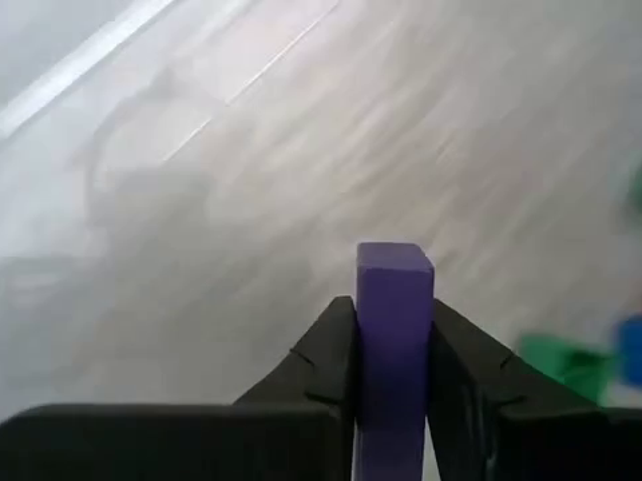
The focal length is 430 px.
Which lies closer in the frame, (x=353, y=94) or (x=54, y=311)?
(x=54, y=311)

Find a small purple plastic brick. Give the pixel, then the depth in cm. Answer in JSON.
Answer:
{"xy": [395, 340], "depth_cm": 8.0}

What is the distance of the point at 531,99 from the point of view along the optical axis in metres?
0.181

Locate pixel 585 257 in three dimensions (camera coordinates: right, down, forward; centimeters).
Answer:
(12.5, 0.8, 19.9)

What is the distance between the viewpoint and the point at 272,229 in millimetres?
145

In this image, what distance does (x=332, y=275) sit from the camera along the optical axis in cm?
15.4

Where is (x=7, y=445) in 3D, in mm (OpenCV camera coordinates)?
(-27, 17, 37)

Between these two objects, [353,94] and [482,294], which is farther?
[482,294]

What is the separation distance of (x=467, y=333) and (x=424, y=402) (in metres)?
0.016

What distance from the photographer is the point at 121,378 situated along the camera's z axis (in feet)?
0.430

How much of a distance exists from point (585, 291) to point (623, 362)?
4.2 cm

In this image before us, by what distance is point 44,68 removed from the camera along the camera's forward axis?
11.9 cm

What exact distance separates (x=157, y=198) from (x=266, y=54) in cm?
5.8

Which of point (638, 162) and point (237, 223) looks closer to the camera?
point (237, 223)

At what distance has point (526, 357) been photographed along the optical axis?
0.178 m

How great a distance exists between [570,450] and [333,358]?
0.126 feet

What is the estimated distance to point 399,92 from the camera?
0.158 m

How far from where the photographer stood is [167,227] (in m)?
0.133
